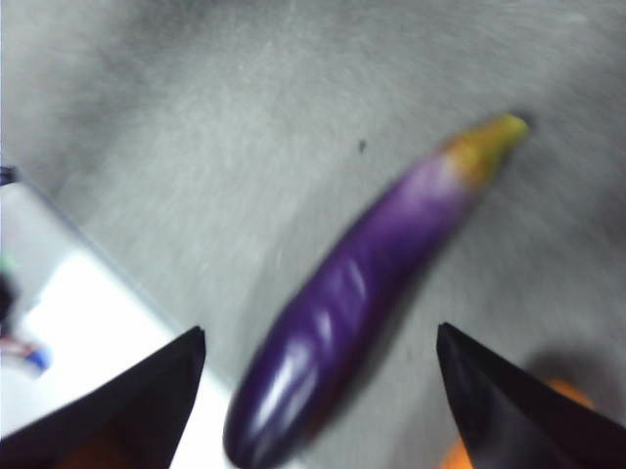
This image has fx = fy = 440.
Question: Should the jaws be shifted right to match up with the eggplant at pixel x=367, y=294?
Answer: Yes.

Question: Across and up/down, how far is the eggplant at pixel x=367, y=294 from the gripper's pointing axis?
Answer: Right 2.0 centimeters / down 2.6 centimeters.

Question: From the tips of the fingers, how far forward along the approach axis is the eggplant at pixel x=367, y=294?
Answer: 7.2 centimeters.

